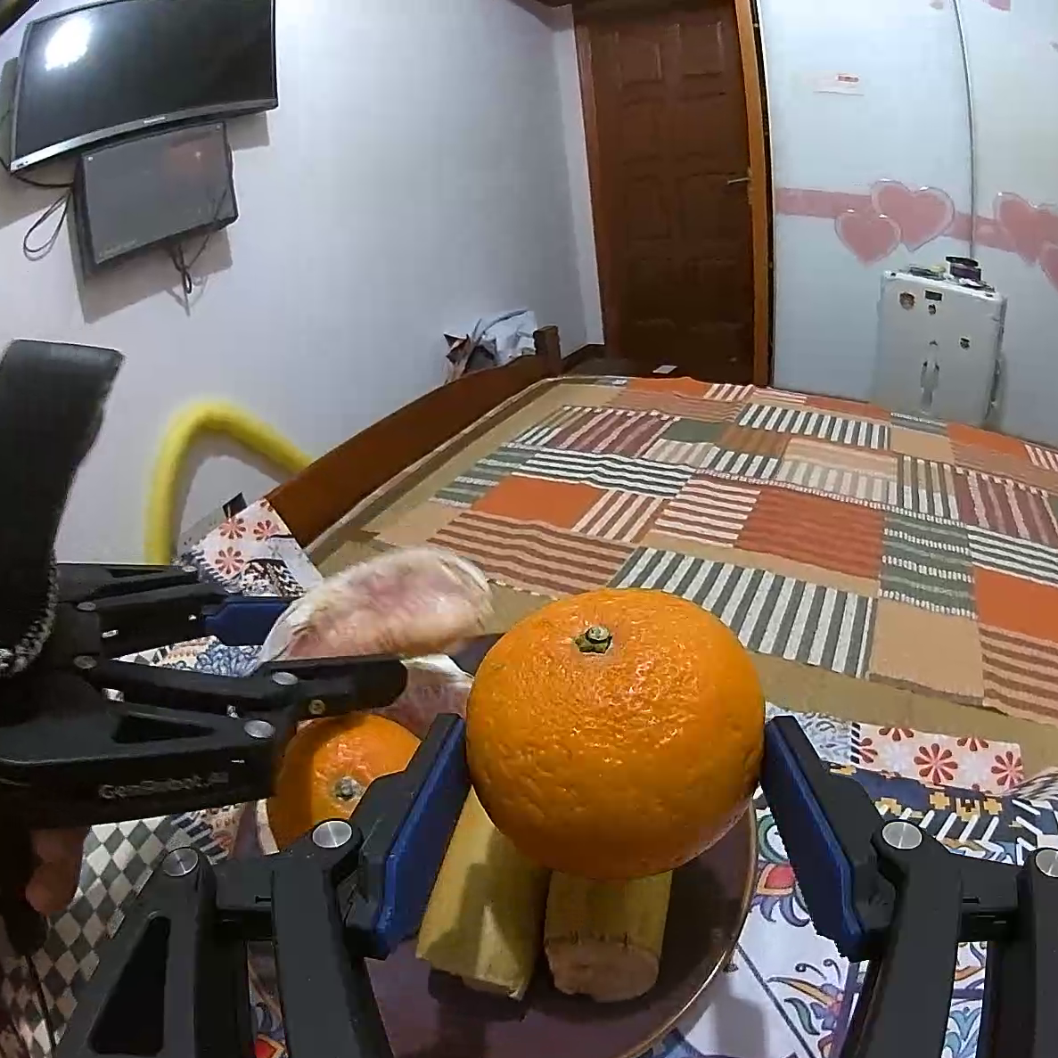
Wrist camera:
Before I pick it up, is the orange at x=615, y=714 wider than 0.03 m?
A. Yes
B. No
A
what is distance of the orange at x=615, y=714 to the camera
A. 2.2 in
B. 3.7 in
B
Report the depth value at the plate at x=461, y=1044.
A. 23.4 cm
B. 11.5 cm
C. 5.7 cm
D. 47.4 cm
B
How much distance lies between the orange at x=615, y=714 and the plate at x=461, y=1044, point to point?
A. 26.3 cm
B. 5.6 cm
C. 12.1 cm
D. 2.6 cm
C
